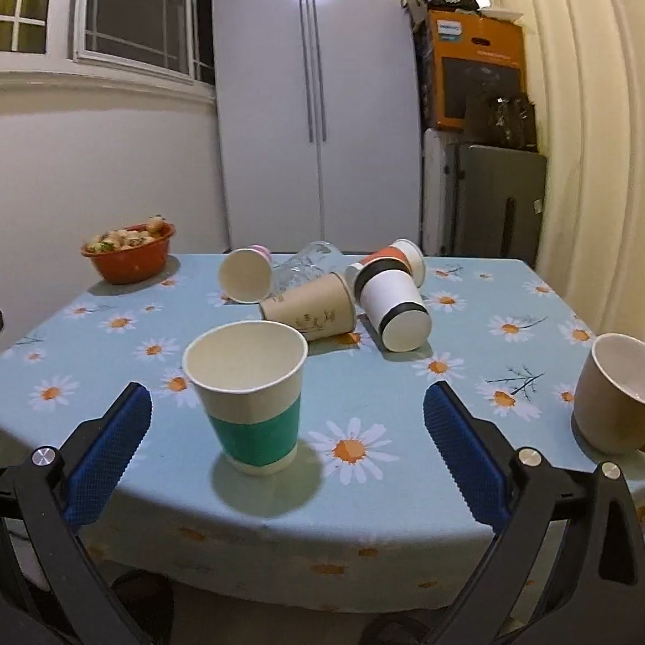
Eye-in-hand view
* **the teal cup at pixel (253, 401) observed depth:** 174 mm
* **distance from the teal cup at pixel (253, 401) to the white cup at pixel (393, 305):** 196 mm
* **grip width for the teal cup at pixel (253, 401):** 61 mm
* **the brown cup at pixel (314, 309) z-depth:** 334 mm
